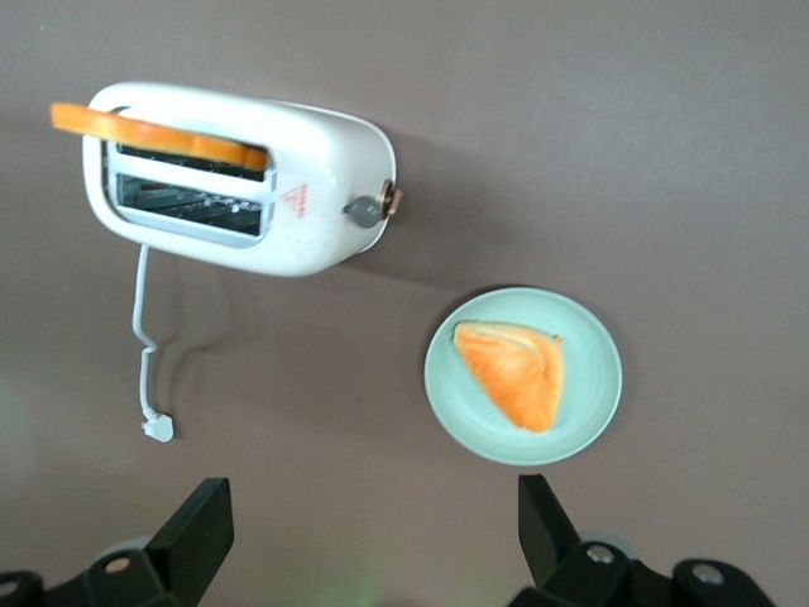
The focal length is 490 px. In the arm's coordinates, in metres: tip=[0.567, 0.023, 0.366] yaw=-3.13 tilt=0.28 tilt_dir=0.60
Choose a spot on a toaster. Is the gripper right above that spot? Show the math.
Toaster: at (310, 199)
Going straight down, the gripper lands at: (484, 257)
Offset right in the picture ≈ -0.111 m
Offset up in the picture ≈ 0.071 m
Picture right, in the arm's axes = (cos(yaw), sin(yaw)) = (cos(-3.13), sin(-3.13)) = (-1.000, -0.012)
Picture up, in the arm's axes = (-sin(yaw), cos(yaw)) = (0.012, -1.000)
Move = offset right × picture right + offset up × picture up = -0.111 × (-1.000, -0.012) + 0.071 × (0.012, -1.000) = (0.112, -0.070) m
Target = tip + move = (0.567, 0.023) + (0.112, -0.070) = (0.679, -0.047) m
Distance to move = √(0.112² + (-0.070)²) = 0.132 m
Lined up (within 0.02 m)? 0.132 ≥ 0.02, so no
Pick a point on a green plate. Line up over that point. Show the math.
Green plate: at (462, 405)
Going straight down, the gripper lands at: (484, 257)
Offset right in the picture ≈ -0.020 m
Offset up in the picture ≈ -0.165 m
Picture right, in the arm's axes = (cos(yaw), sin(yaw)) = (cos(-3.13), sin(-3.13)) = (-1.000, -0.012)
Picture up, in the arm's axes = (-sin(yaw), cos(yaw)) = (0.012, -1.000)
Move = offset right × picture right + offset up × picture up = -0.020 × (-1.000, -0.012) + (-0.165) × (0.012, -1.000) = (0.018, 0.165) m
Target = tip + move = (0.567, 0.023) + (0.018, 0.165) = (0.585, 0.188) m
Distance to move = √(0.018² + 0.165²) = 0.166 m
Lined up before the move (within 0.02 m)? 0.166 ≥ 0.02, so no
